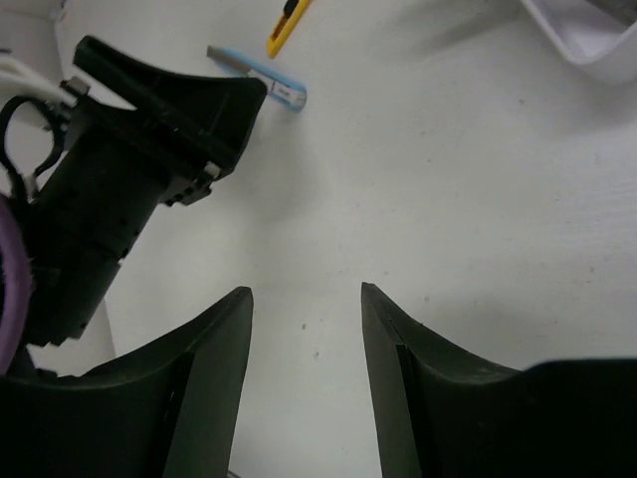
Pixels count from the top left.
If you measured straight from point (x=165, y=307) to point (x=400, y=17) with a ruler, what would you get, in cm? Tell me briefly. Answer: The real-world distance between point (x=165, y=307) and point (x=400, y=17) is approximately 46.2 cm.
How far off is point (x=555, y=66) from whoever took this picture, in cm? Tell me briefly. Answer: Seen from the camera, point (x=555, y=66) lies at a depth of 19.2 cm.
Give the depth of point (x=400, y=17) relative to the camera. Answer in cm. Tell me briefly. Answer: From where the picture was taken, point (x=400, y=17) is about 24.3 cm away.
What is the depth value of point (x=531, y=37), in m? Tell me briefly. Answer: In camera coordinates, point (x=531, y=37) has a depth of 0.197 m.
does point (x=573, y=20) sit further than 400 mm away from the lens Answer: No.
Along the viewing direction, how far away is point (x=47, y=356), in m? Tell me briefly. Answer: In this image, the depth of point (x=47, y=356) is roughly 0.688 m.
